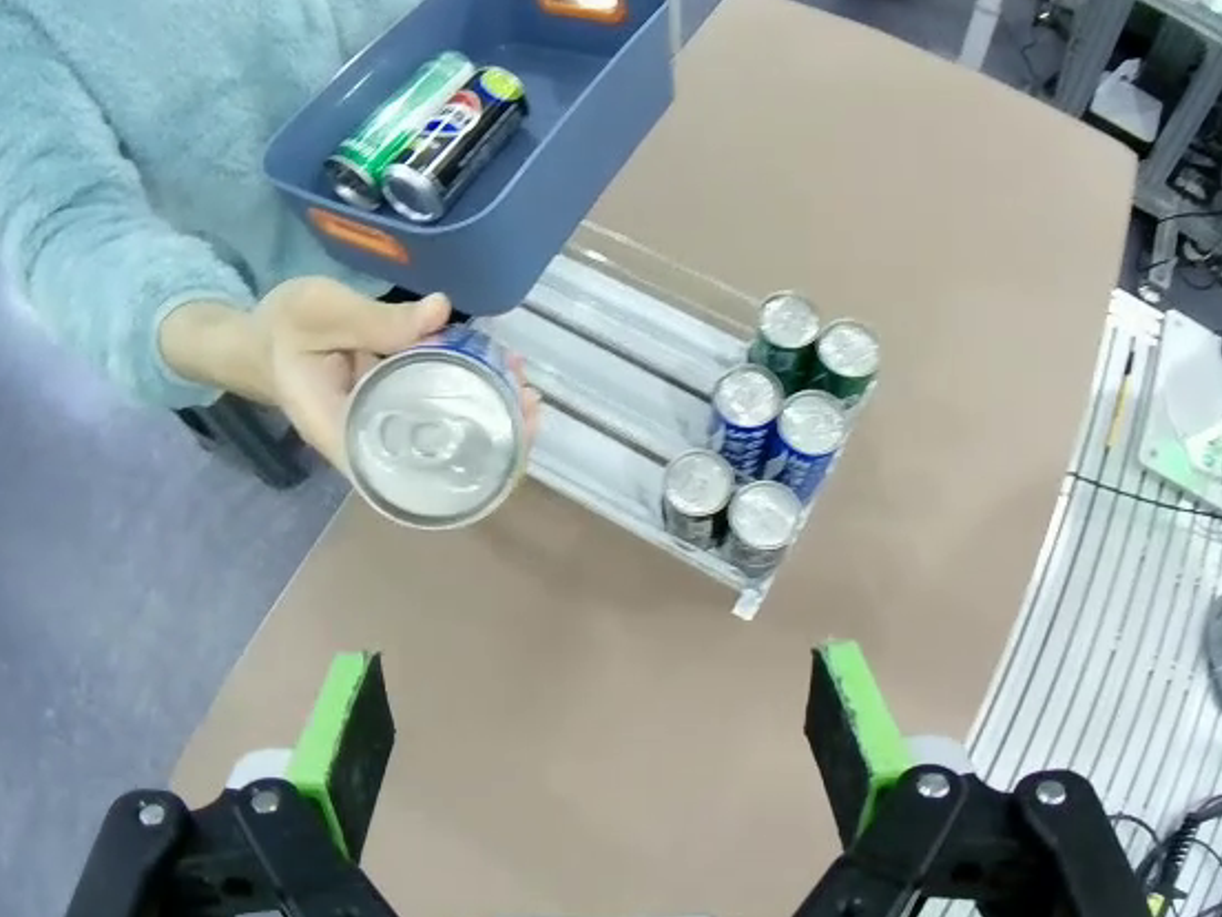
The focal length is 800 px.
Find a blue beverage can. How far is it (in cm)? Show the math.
Position in the image: (811, 430)
Endpoints: (776, 428), (835, 457)
Size in the image = √((835 - 776)² + (457 - 428)²) = 66 px
True size ≈ 4.9 cm
Distance = focal length · true size / size in the image = 800 · 4.9 / 66 = 59.4 cm
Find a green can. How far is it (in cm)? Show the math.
Position in the image: (786, 331)
Endpoints: (755, 334), (813, 350)
Size in the image = √((813 - 755)² + (350 - 334)²) = 60 px
True size ≈ 4.7 cm
Distance = focal length · true size / size in the image = 800 · 4.7 / 60 = 62.7 cm
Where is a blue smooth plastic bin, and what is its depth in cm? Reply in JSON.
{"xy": [477, 246], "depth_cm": 44.0}
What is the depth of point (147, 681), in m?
1.523
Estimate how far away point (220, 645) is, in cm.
156.0
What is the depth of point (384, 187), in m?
0.507
